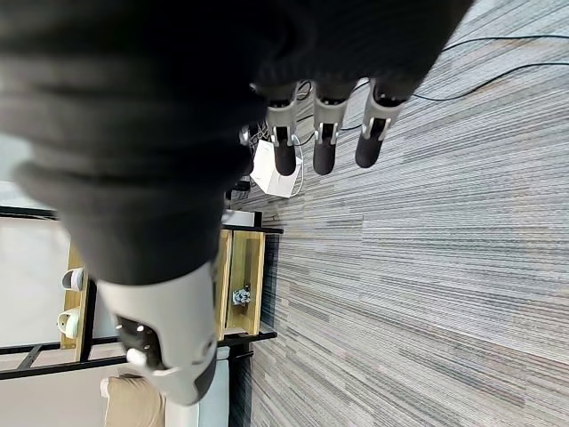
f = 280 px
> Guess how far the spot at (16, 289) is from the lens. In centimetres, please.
114.1 cm
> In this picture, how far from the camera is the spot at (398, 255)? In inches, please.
32.4 in
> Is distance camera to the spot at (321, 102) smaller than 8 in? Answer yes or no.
yes
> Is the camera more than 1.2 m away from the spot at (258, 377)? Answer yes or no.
yes
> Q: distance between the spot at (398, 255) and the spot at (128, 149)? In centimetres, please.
87.8 cm
